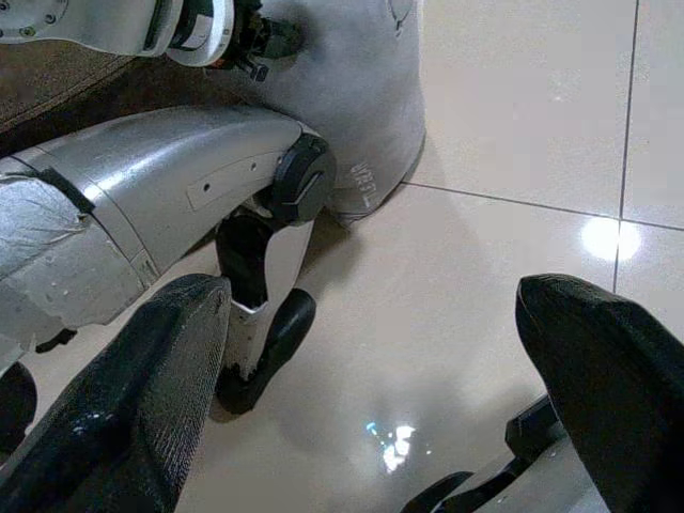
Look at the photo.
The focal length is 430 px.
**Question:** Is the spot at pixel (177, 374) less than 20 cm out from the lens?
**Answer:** Yes.

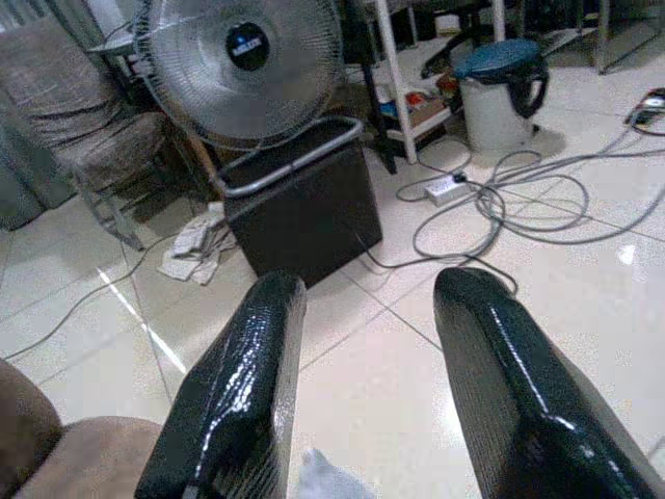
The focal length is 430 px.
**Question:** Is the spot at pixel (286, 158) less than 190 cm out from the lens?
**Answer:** Yes.

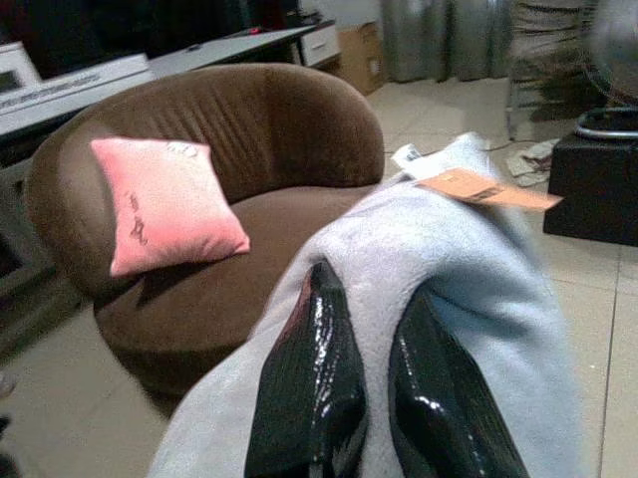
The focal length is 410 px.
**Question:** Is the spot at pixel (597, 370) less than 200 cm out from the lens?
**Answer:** Yes.

